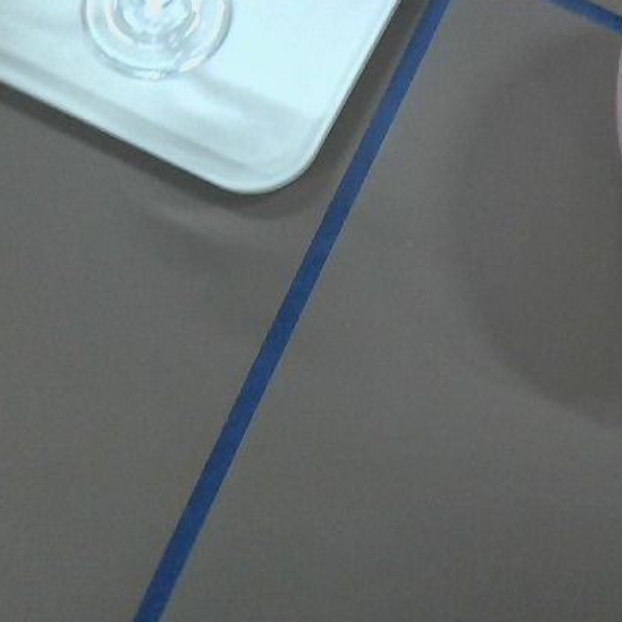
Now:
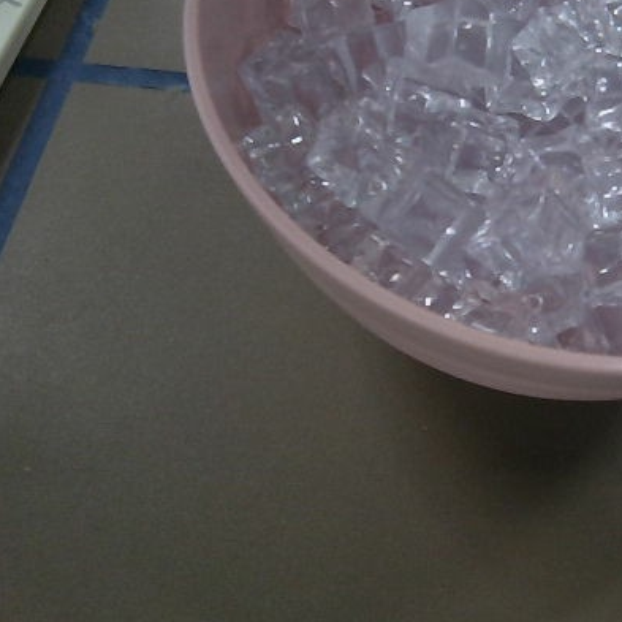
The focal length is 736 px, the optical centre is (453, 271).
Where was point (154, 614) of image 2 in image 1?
[471, 349]
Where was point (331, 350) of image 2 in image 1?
[603, 225]
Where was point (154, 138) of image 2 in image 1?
[516, 31]
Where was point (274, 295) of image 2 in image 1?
[575, 175]
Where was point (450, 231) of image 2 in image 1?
out of view
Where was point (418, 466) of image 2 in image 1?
out of view
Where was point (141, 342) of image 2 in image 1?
[486, 181]
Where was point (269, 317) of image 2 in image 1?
[569, 190]
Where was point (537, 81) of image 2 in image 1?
out of view
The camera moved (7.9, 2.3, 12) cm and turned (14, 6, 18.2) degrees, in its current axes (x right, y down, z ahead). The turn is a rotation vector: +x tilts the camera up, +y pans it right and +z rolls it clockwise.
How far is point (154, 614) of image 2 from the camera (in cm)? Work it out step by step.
Match in image 1: (471, 349)
Lens distortion: small
With the camera's turn undone = (471, 349) rotated by (-14, -6, -18.2) degrees = (448, 539)
Disparity in x = 448 − 154 = 294 px
Pixels from centre = 448 − 453 = -5 px
Depth = (focal length × move right − pixels from centre × move ahead) / disparity = (736 × 7.9 − (-5) × 12) / 294 = (5814.4 − (-60)) / 294 = 5874.4 / 294 = 20.0 cm
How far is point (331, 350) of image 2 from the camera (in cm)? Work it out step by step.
Match in image 1: (603, 225)
Lens distortion: small
With the camera's turn undone = (603, 225) rotated by (-14, -6, -18.2) degrees = (533, 370)
Disparity in x = 533 − 331 = 202 px
Pixels from centre = 533 − 453 = 80 px
Depth = (focal length × move right − pixels from centre × move ahead) / disparity = (736 × 7.9 − 80 × 12) / 202 = (5814.4 − 960) / 202 = 4854.4 / 202 = 24.0 cm
